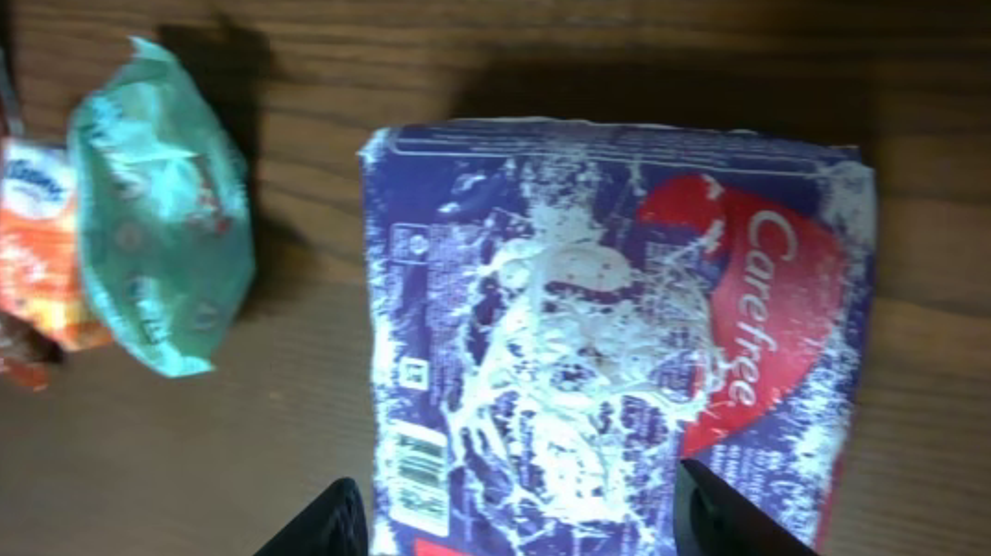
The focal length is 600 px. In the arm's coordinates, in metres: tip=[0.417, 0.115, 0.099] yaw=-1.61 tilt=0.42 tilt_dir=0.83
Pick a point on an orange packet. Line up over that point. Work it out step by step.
Orange packet: pixel (36, 285)
Going straight down, the gripper lands at: (566, 423)
Offset right in the picture: about -0.215 m
Offset up in the picture: about 0.019 m
Picture right, in the arm's axes = (cos(yaw), sin(yaw)) = (cos(-1.61), sin(-1.61)) = (-0.039, -0.999)
Picture up, in the arm's axes = (-sin(yaw), cos(yaw)) = (0.999, -0.039)
Move = offset right * picture right + offset up * picture up = -0.215 * (-0.039, -0.999) + 0.019 * (0.999, -0.039) = (0.027, 0.214) m
Goal = tip + move = (0.417, 0.115) + (0.027, 0.214) = (0.444, 0.329) m
Length of the move = sqrt(0.027^2 + 0.214^2) = 0.216 m
Lined up before the move (within 0.02 m)? 0.216 >= 0.02, so no
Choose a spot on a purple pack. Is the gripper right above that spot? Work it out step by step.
Purple pack: pixel (620, 266)
Going straight down, the gripper lands at: (566, 423)
Offset right in the picture: about 0.012 m
Offset up in the picture: about 0.036 m
Picture right, in the arm's axes = (cos(yaw), sin(yaw)) = (cos(-1.61), sin(-1.61)) = (-0.039, -0.999)
Picture up, in the arm's axes = (-sin(yaw), cos(yaw)) = (0.999, -0.039)
Move = offset right * picture right + offset up * picture up = 0.012 * (-0.039, -0.999) + 0.036 * (0.999, -0.039) = (0.035, -0.013) m
Goal = tip + move = (0.417, 0.115) + (0.035, -0.013) = (0.452, 0.102) m
Length of the move = sqrt(0.035^2 + (-0.013)^2) = 0.037 m
Lined up (within 0.02 m)? 0.037 >= 0.02, so no
